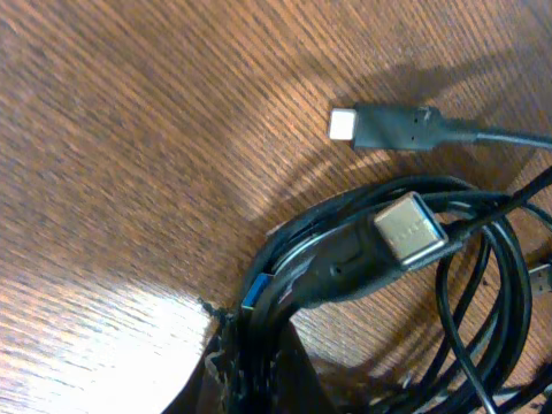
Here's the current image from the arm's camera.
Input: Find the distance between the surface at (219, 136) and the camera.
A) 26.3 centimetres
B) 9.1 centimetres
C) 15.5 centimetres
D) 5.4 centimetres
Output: B) 9.1 centimetres
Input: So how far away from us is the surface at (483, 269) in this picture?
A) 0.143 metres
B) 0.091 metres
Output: A) 0.143 metres
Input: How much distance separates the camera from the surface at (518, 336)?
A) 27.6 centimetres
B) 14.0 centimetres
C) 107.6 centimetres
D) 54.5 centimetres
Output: B) 14.0 centimetres
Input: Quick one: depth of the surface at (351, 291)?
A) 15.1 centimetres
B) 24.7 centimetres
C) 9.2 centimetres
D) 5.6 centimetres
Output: C) 9.2 centimetres
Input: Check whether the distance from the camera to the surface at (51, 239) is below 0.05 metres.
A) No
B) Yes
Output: A) No
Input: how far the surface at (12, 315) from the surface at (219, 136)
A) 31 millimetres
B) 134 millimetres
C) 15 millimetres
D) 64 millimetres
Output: D) 64 millimetres
